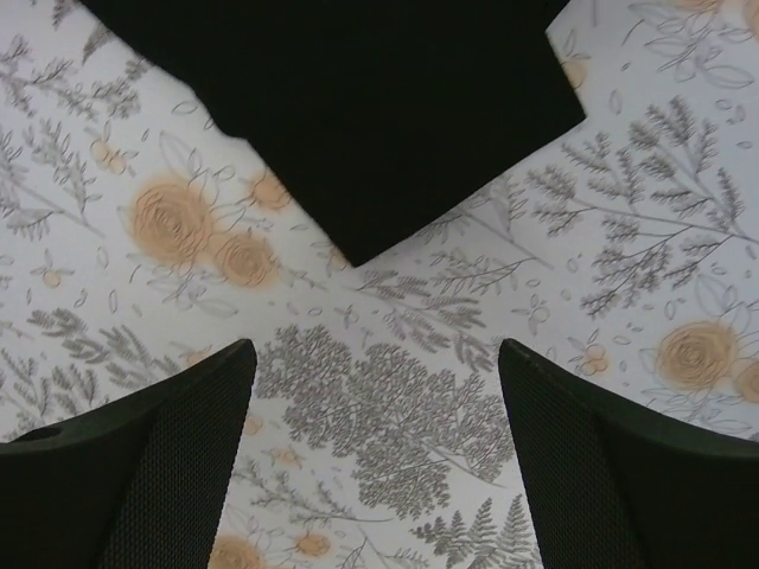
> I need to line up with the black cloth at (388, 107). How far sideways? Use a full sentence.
Measured sideways from the fingers, the position of the black cloth at (388, 107) is 0.5 centimeters to the right.
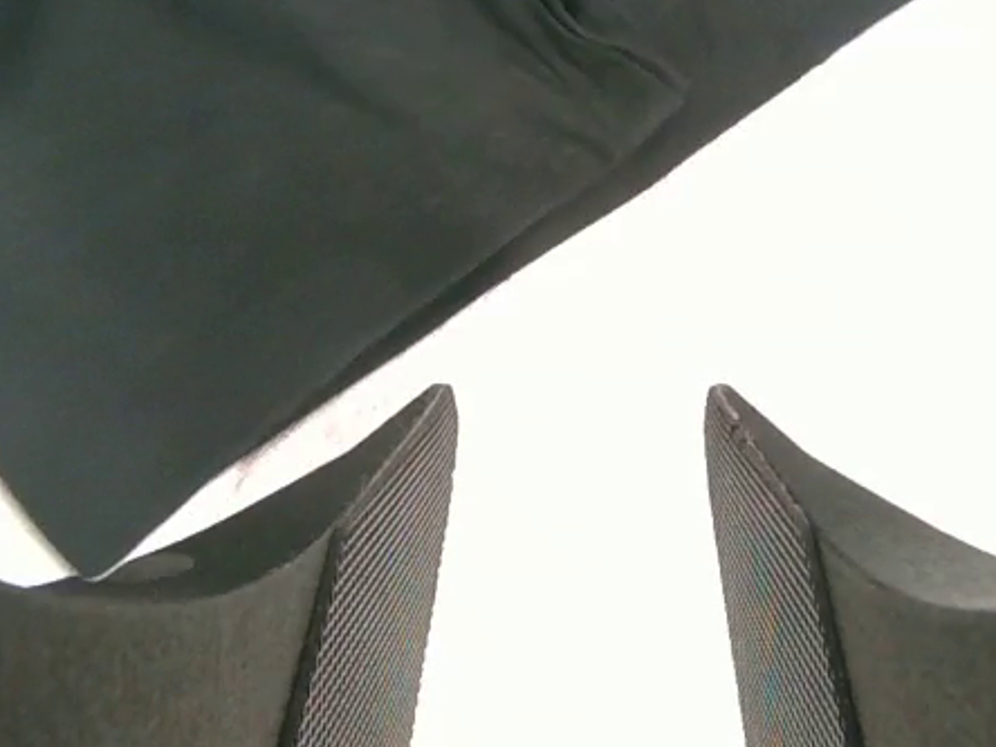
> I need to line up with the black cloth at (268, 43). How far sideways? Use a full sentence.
Measured sideways from the fingers, the position of the black cloth at (268, 43) is 8.2 centimeters to the left.
